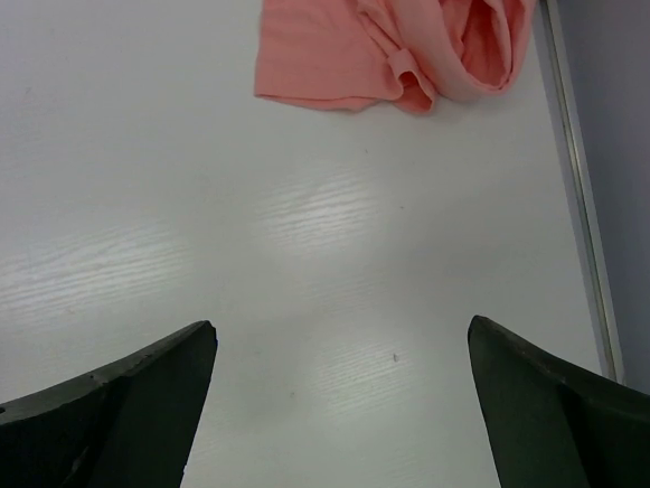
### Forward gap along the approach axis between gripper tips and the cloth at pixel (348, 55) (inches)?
10.8

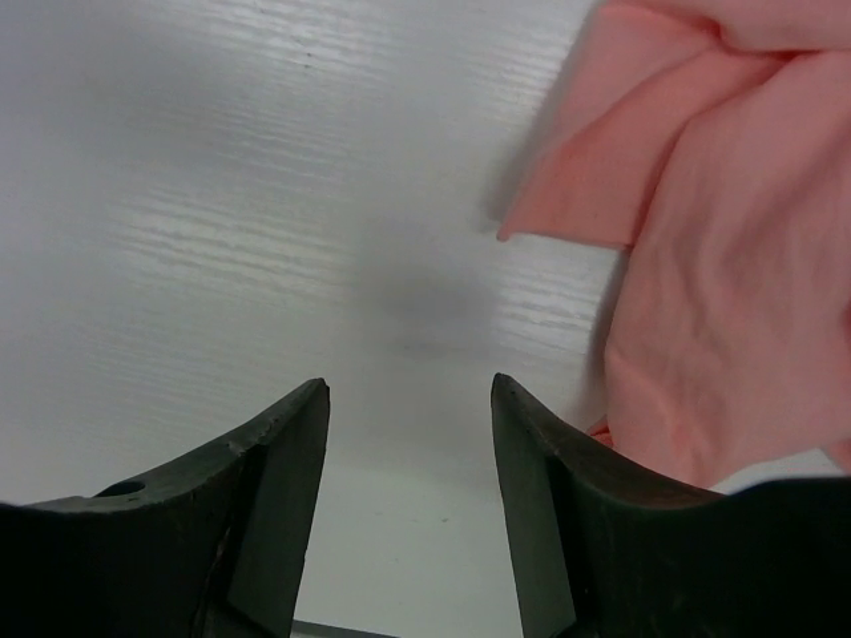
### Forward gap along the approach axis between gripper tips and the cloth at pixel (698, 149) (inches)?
2.7

